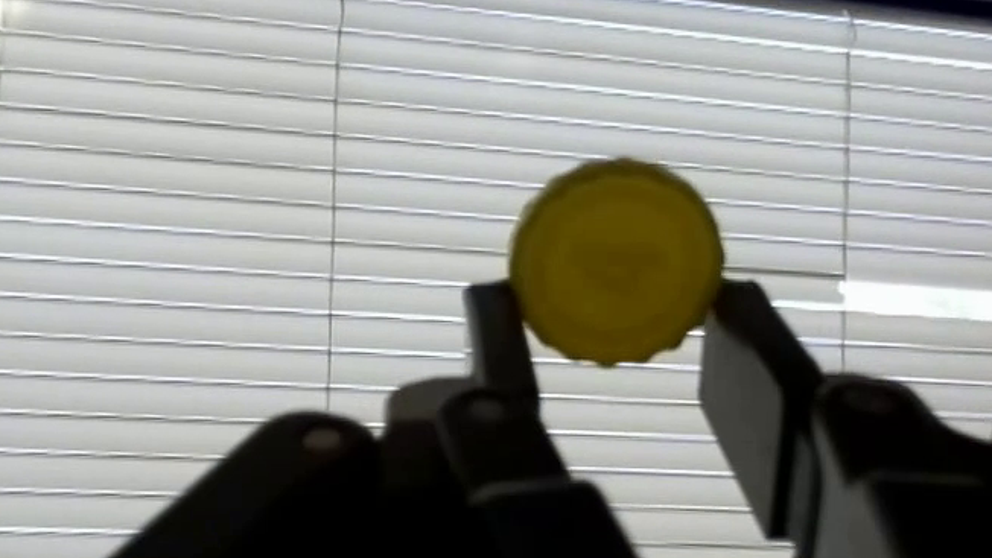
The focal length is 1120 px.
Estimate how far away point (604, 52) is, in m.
0.684
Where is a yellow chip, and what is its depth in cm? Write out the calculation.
Pixel: (616, 262)
Edges: (518, 299), (716, 223)
Apparent size = sqrt((716 - 518)**2 + (299 - 223)**2) = 212 px
True size ~ 3.0 cm
Distance from the camera = focal length * true size / apparent size = 1120 * 3.0 / 212 = 15.8 cm
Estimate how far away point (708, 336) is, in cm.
16.6
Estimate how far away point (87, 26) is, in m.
0.629
